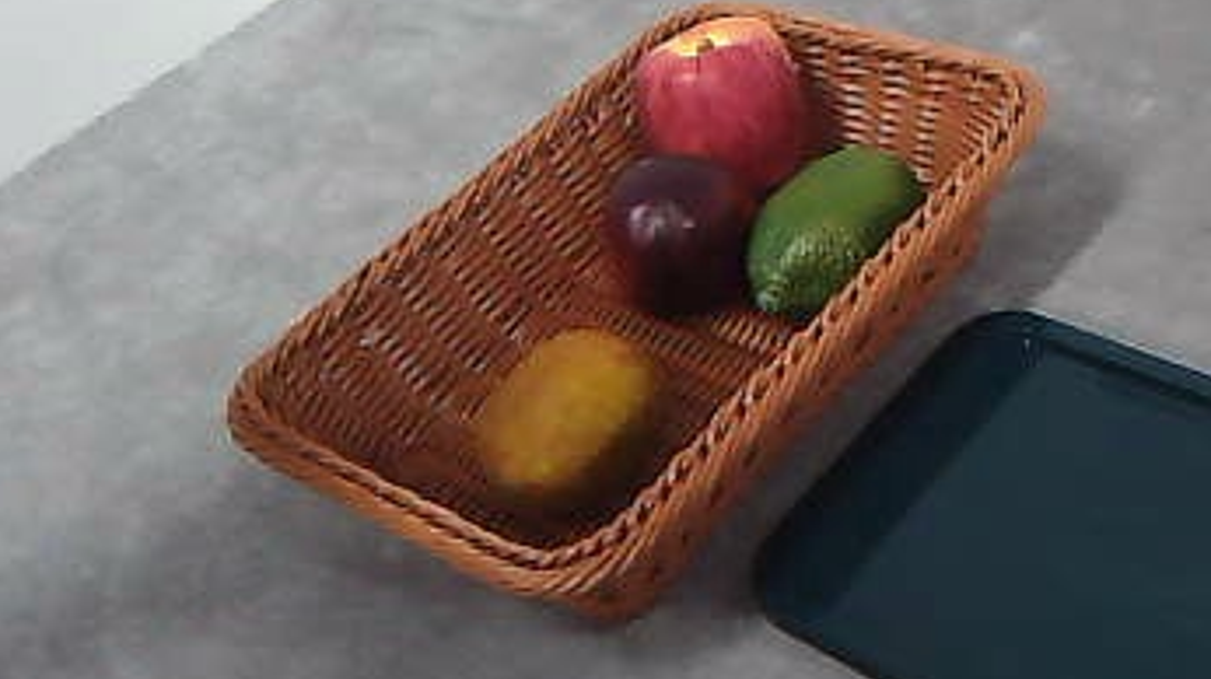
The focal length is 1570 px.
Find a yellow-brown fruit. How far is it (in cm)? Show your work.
Pixel: (568, 411)
Edges: (497, 494), (643, 348)
Size in pixels = √((643 - 497)² + (494 - 348)²) = 206 px
Actual size ≈ 7.1 cm
Depth = focal length × actual size / size in pixels = 1570 × 7.1 / 206 = 54.1 cm
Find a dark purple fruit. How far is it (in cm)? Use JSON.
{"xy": [677, 225], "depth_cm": 58.8}
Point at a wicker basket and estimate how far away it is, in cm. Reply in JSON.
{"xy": [404, 337], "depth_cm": 61.1}
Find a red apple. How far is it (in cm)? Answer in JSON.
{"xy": [722, 99], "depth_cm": 62.0}
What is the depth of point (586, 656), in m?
0.530
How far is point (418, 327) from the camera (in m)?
0.614
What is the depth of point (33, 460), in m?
0.656
